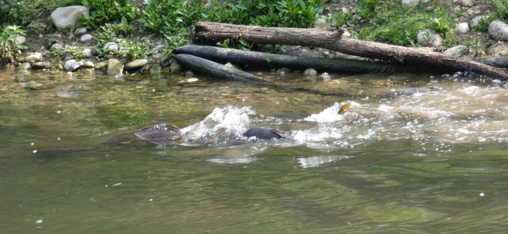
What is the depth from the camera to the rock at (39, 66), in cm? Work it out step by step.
Edge pixels: (30, 65), (46, 65)
True size parallel to the image plane ≈ 32.1 cm
Size in the image = 46 − 30 = 16 px
Focal length ≈ 910 px
Distance = focal length × true size ÷ size in the image = 910 × 32.1 ÷ 16 = 1825.7 cm
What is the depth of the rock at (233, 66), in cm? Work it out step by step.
Edge pixels: (225, 63), (241, 68)
True size parallel to the image plane ≈ 31.3 cm
Size in the image = √((241 − 225)² + (68 − 63)²) = 17 px
Distance = focal length × true size ÷ size in the image = 910 × 31.3 ÷ 17 = 1675.5 cm
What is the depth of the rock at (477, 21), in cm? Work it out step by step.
Edge pixels: (471, 27), (486, 15)
True size parallel to the image plane ≈ 33.6 cm
Size in the image = √((486 − 471)² + (27 − 15)²) = 19 px
Distance = focal length × true size ÷ size in the image = 910 × 33.6 ÷ 19 = 1609.3 cm
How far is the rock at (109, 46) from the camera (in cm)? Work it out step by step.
Edge pixels: (103, 46), (118, 47)
True size parallel to the image plane ≈ 32.0 cm
Size in the image = √((118 − 103)² + (47 − 46)²) = 15 px
Distance = focal length × true size ÷ size in the image = 910 × 32.0 ÷ 15 = 1941.3 cm
